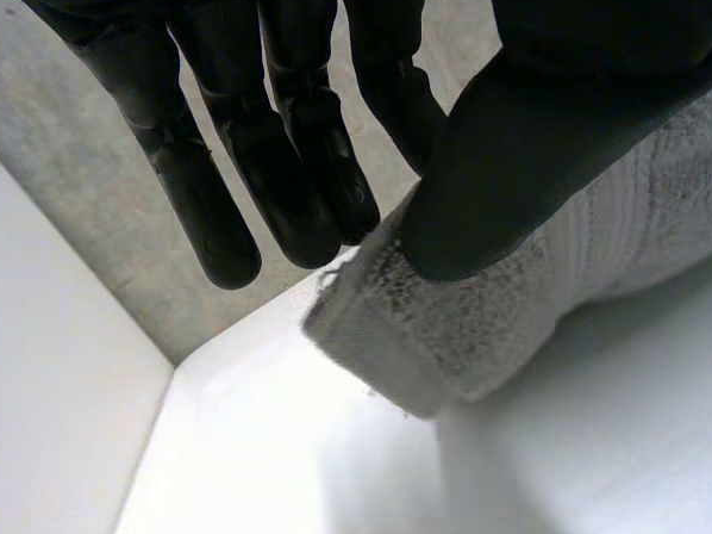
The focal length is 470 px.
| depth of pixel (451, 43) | 664 mm. |
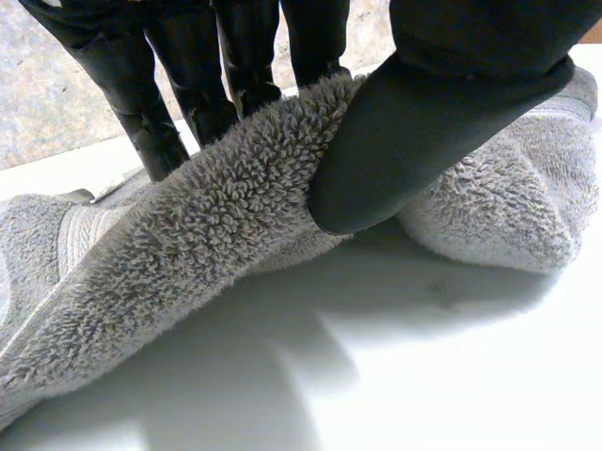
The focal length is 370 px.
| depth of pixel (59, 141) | 651 mm. |
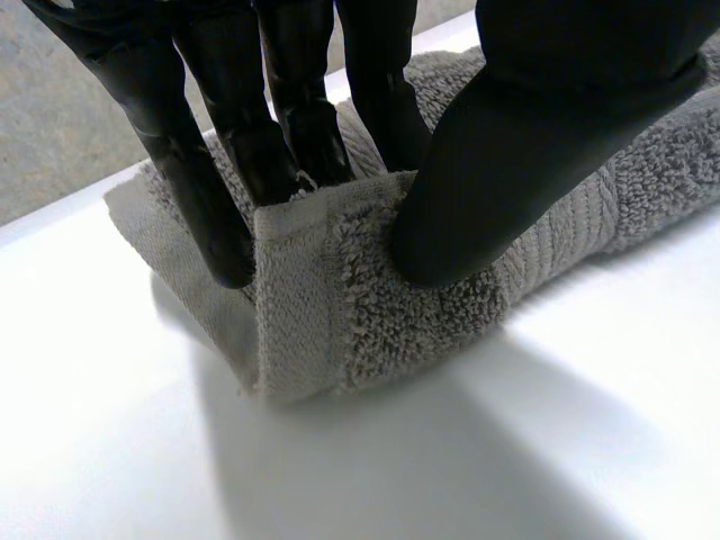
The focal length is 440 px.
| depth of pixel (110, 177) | 589 mm. |
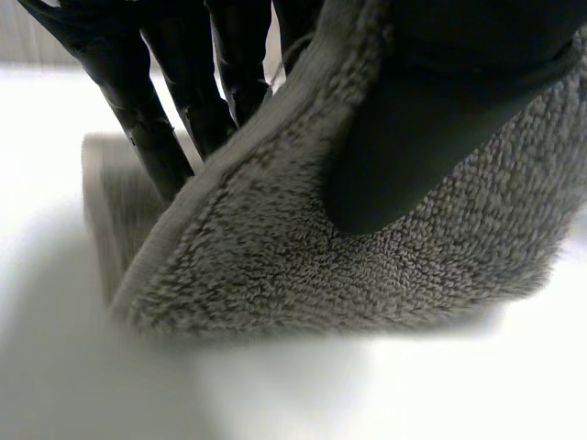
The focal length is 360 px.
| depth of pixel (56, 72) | 521 mm. |
